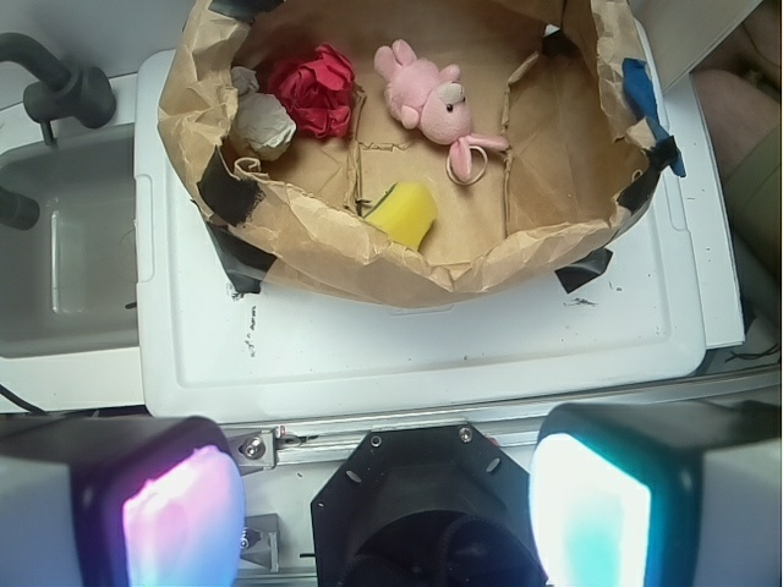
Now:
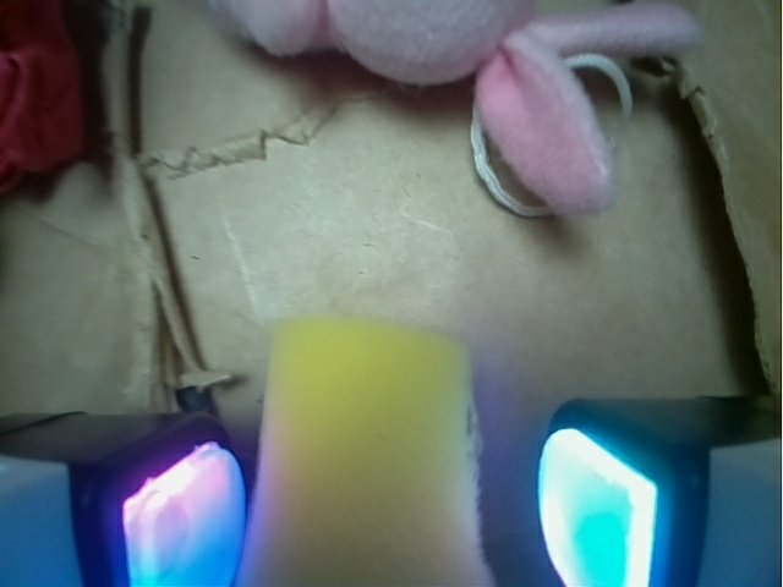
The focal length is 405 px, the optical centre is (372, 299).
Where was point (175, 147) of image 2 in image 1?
[367, 141]
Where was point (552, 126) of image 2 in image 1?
[462, 160]
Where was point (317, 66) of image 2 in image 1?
[412, 130]
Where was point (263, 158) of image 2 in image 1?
[391, 151]
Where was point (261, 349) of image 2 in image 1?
[378, 200]
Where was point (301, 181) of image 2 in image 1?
[400, 160]
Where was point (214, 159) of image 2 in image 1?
[378, 147]
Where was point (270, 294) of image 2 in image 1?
[384, 186]
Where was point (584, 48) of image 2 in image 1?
[476, 144]
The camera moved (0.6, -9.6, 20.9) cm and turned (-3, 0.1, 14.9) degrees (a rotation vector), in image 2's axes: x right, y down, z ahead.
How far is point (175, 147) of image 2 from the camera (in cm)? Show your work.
In image 1: (367, 141)
Lens distortion: small
Corrected for the turn = (367, 141) rotated by (3, -0.1, -14.9) degrees = (322, 123)
Shift in x = 322 − 175 = 147 px
Pixels from centre = 322 − 372 = -50 px
Depth = (focal length × move right − pixels from centre × move ahead) ÷ shift = (405 × 0.6 − (-50) × 20.9) ÷ 147 = (243 − (-1045)) ÷ 147 = 1288 ÷ 147 = 8.8 cm
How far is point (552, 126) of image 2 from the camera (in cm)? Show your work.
In image 1: (462, 160)
Lens distortion: small
Corrected for the turn = (462, 160) rotated by (3, -0.1, -14.9) degrees = (421, 117)
Shift in x = 421 − 552 = -131 px
Pixels from centre = 421 − 372 = 49 px
Depth = (focal length × move right − pixels from centre × move ahead) ÷ shift = (405 × 0.6 − 49 × 20.9) ÷ (-131) = (243 − 1024.1) ÷ (-131) = -781.1 ÷ (-131) = 6.0 cm
